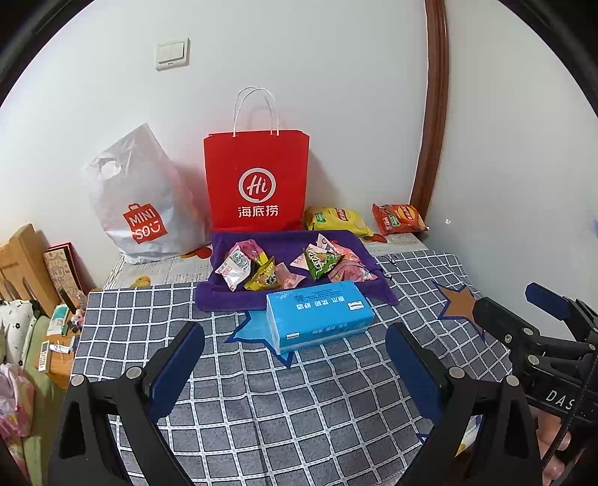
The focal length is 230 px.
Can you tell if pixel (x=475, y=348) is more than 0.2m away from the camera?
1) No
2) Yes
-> 2) Yes
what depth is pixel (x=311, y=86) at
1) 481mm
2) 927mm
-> 1) 481mm
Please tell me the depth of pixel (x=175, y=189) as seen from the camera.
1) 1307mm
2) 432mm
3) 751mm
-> 2) 432mm
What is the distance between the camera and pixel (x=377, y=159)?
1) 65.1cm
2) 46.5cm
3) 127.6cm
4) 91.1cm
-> 1) 65.1cm
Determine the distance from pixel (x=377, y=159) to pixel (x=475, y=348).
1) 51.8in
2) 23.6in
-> 2) 23.6in
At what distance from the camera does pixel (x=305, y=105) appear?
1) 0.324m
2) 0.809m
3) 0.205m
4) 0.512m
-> 4) 0.512m
